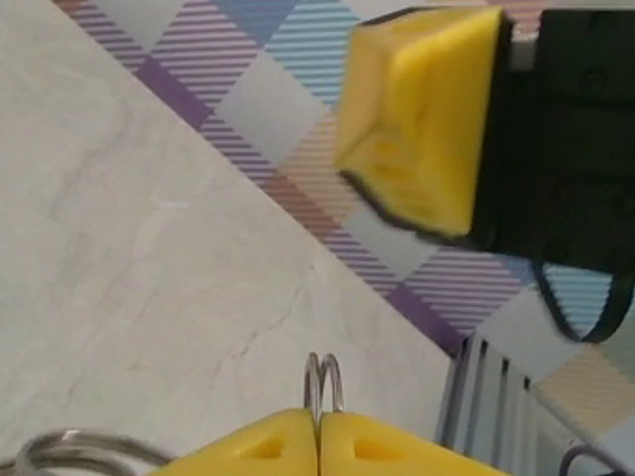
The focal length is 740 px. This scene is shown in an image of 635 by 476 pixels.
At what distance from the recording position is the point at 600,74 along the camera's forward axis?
0.609ft

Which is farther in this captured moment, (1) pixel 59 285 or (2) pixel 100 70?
(2) pixel 100 70

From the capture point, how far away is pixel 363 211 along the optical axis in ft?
2.472

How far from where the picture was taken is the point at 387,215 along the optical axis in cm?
18.2

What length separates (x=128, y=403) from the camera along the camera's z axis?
0.450 meters

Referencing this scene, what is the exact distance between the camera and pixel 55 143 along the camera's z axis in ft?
1.803

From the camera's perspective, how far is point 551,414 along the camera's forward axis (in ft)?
2.509

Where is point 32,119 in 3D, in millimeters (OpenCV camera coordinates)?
(-215, -90, 551)

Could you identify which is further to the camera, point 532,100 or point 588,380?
point 588,380

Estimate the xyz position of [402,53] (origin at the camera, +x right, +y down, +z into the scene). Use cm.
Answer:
(1.6, -3.4, 13.5)

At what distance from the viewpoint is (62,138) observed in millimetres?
559

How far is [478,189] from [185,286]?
0.390 meters

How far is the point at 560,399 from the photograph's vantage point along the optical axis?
780mm

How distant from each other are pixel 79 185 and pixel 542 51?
418 millimetres

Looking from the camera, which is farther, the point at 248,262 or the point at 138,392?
the point at 248,262

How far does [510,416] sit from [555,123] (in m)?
0.566

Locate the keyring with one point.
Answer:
(322,379)

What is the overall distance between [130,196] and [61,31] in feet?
0.625
